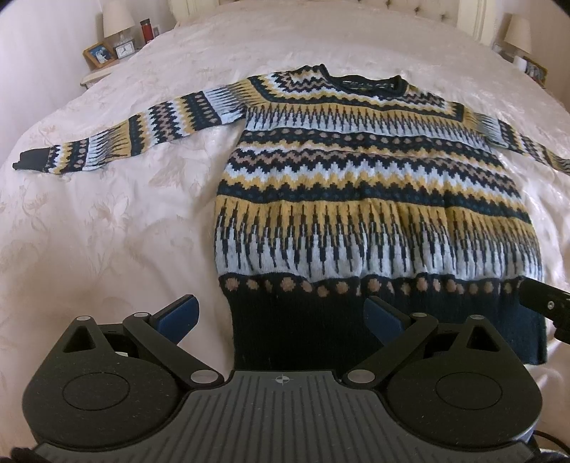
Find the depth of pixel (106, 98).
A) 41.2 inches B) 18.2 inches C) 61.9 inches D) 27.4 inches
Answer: B) 18.2 inches
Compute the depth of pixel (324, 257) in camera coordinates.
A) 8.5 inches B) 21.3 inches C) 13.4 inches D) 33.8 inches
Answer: A) 8.5 inches
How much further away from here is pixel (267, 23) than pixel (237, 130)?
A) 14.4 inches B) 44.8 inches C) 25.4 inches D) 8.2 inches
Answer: A) 14.4 inches
